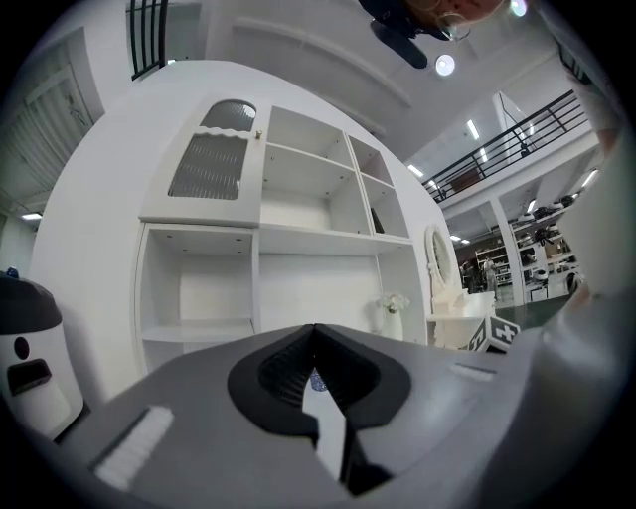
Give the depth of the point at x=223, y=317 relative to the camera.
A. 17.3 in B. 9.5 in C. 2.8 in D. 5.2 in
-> A.
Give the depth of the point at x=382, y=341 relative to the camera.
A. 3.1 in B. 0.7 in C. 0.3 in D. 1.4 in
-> A.
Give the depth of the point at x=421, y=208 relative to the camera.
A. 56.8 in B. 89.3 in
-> A.
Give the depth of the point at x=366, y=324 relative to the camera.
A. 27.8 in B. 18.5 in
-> A.
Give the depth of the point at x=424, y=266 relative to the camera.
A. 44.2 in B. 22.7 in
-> A.
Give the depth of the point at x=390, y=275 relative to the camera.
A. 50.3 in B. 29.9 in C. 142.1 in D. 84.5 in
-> B.
